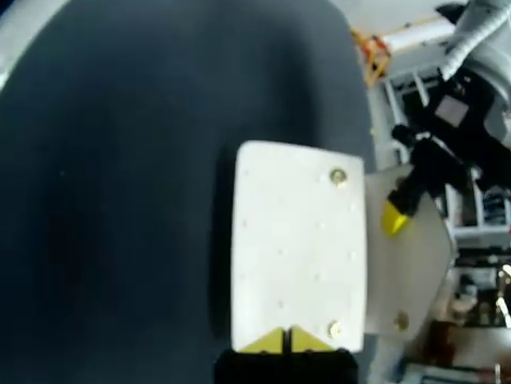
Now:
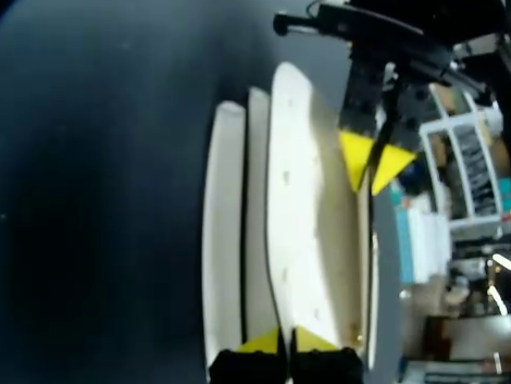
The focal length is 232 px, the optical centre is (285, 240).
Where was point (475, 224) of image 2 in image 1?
[483, 233]
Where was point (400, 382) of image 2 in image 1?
[398, 383]
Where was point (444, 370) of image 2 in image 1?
[441, 375]
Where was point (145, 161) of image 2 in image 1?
[190, 181]
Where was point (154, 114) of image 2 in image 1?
[194, 151]
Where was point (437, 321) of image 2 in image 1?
[443, 326]
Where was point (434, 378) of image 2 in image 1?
[430, 381]
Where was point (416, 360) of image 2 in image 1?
[416, 363]
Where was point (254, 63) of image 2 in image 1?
[262, 102]
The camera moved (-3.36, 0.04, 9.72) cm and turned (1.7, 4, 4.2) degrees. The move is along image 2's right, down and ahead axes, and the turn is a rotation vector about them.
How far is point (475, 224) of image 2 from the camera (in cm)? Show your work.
In image 1: (483, 233)
Lens distortion: too large to triangulate
Estimated depth ≈ 184.4 cm
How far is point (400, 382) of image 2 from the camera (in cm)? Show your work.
In image 1: (398, 383)
Lens distortion: too large to triangulate
Estimated depth ≈ 248.8 cm
